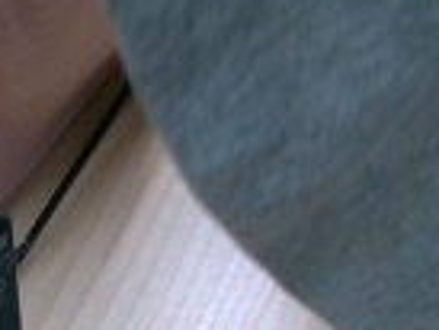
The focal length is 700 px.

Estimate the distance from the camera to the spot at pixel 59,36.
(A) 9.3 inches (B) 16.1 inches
A
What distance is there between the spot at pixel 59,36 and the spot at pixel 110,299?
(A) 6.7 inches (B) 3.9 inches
B
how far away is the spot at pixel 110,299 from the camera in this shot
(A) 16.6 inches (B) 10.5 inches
B
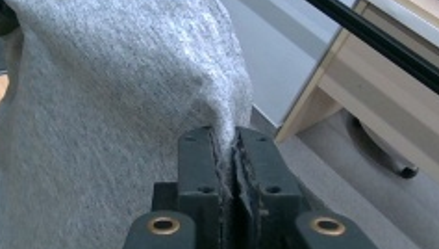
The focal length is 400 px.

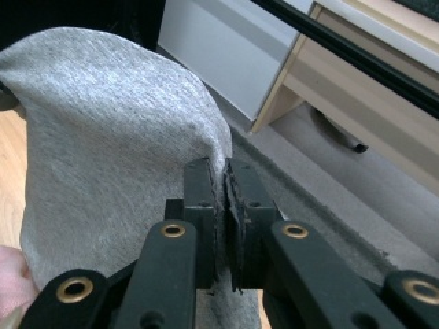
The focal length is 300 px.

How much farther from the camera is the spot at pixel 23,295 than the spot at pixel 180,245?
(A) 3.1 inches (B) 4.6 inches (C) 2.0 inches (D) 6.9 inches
B
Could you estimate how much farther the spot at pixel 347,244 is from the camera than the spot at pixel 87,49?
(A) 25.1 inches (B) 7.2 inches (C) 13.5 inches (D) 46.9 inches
D
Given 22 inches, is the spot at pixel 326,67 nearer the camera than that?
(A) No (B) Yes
A
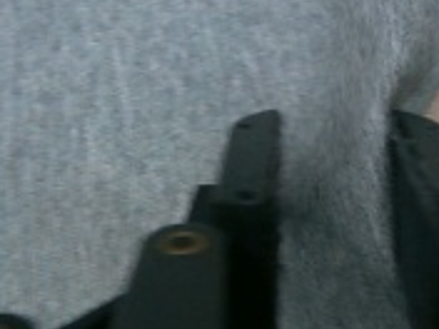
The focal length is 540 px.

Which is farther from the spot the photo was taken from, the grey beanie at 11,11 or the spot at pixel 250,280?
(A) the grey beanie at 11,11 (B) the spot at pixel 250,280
A
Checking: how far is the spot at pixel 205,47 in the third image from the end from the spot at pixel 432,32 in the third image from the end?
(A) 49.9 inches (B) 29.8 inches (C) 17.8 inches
A
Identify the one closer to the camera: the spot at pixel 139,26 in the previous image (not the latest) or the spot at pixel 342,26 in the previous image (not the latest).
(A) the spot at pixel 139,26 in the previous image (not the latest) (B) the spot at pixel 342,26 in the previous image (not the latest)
B
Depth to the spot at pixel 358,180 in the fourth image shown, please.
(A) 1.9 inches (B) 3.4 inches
B
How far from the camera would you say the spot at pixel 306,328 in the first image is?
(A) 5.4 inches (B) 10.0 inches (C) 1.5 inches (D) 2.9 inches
B
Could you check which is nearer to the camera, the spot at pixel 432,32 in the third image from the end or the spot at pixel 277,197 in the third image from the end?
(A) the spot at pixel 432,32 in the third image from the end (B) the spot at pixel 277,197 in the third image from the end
B
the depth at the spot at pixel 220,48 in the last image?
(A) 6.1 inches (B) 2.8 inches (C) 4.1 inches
C
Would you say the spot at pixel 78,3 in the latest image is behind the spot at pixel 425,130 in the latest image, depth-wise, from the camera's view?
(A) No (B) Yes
B
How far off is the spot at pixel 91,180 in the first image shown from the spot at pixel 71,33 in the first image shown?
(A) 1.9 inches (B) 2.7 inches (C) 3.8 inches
B
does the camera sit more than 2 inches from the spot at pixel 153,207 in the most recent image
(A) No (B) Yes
B
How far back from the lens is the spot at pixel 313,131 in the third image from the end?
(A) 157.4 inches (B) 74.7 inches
B
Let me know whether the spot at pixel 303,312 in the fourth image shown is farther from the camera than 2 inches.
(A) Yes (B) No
A
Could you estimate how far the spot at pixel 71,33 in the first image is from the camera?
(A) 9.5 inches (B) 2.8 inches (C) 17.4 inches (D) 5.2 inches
A
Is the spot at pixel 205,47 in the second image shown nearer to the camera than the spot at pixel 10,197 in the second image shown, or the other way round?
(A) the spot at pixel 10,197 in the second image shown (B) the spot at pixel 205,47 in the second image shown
B
